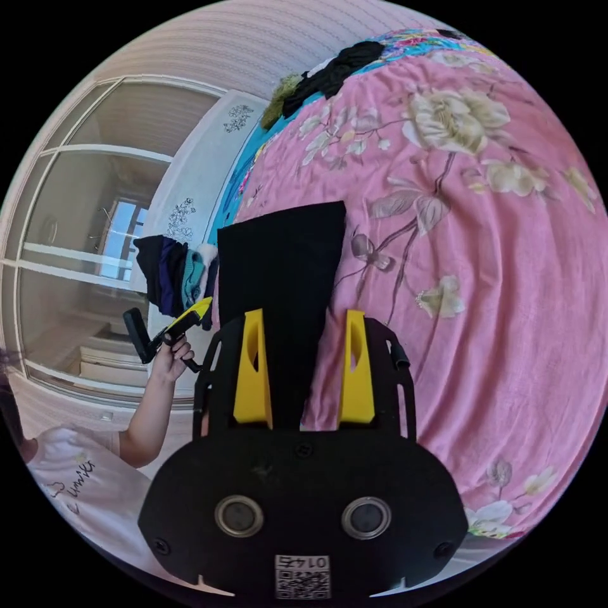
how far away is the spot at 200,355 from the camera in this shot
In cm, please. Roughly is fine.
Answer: 135 centimeters
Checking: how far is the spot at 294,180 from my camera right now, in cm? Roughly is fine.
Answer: 33 centimeters
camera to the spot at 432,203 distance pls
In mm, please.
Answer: 122 millimeters
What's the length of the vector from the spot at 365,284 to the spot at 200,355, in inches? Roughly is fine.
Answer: 61 inches
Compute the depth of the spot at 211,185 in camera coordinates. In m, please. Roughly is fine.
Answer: 1.03 meters
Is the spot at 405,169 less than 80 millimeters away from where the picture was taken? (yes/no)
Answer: no
